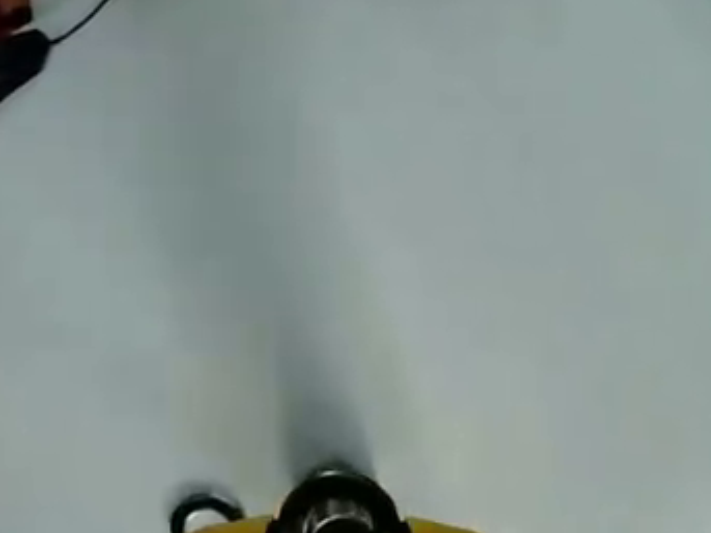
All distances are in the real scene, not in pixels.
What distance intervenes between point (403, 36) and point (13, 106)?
0.863 feet

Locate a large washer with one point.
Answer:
[338, 525]

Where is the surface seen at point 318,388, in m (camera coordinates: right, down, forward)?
(-0.015, 0.050, 0.174)

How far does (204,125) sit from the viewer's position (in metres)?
0.215

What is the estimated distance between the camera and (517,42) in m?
0.249

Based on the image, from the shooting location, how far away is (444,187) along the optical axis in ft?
0.680

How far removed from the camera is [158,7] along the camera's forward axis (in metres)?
0.252

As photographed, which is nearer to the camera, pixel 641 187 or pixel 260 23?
pixel 641 187

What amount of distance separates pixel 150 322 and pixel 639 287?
0.795 ft

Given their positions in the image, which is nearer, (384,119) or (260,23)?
(384,119)

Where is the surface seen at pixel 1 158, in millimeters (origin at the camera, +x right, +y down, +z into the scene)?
(-222, -80, 209)

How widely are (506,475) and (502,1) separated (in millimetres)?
302

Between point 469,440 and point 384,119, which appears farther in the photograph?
point 384,119

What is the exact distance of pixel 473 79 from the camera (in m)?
0.233

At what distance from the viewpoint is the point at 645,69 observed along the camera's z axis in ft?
0.846

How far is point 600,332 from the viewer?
0.617ft

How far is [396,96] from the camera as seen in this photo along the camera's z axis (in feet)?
0.739

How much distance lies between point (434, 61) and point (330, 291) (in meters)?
0.152
